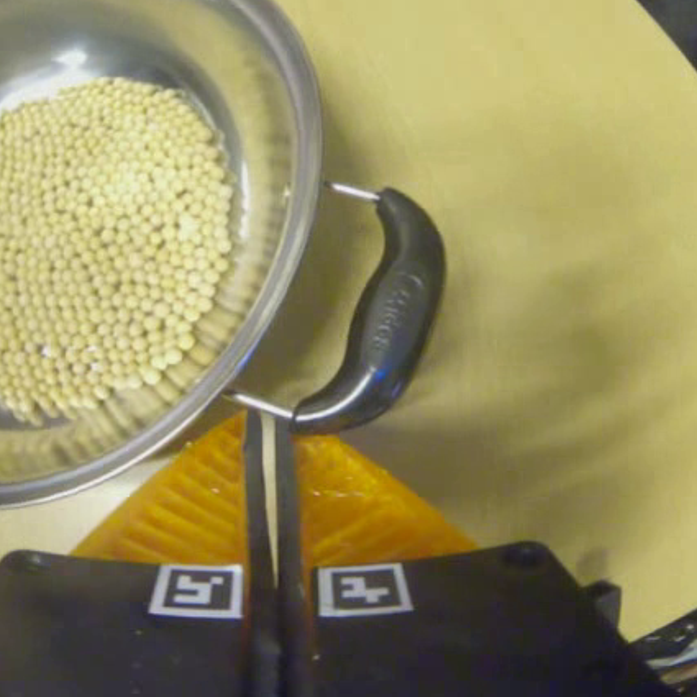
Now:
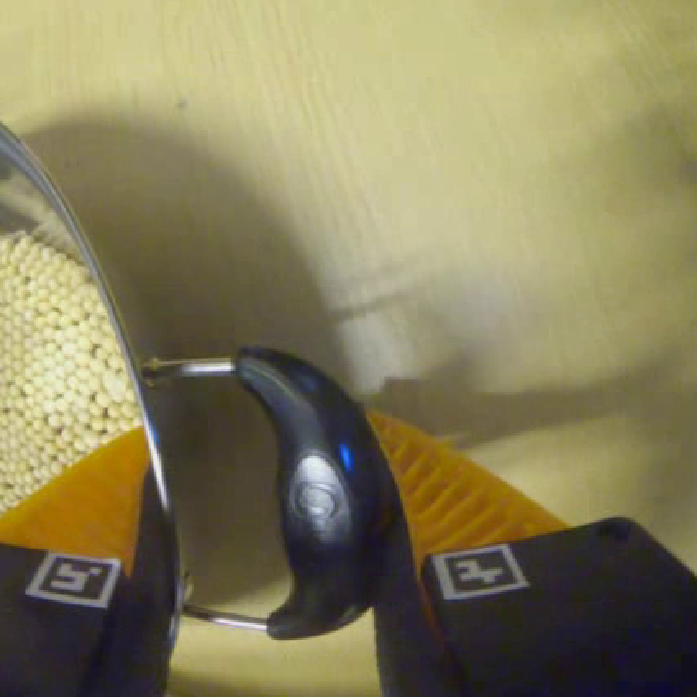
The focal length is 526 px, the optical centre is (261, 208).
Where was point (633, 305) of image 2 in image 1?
[575, 143]
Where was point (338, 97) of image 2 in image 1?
[369, 23]
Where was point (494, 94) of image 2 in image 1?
[468, 31]
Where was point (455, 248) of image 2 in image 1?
[452, 102]
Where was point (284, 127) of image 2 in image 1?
[333, 34]
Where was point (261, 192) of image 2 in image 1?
[318, 65]
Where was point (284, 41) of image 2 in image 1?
out of view
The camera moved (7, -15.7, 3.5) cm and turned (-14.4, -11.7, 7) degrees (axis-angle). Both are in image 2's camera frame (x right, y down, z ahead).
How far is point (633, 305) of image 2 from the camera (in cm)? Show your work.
In image 1: (575, 143)
Lens distortion: too large to triangulate
Depth by eye: about 15.2 cm
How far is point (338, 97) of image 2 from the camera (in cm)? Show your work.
In image 1: (369, 23)
Lens distortion: too large to triangulate
Depth by eye: about 20.5 cm
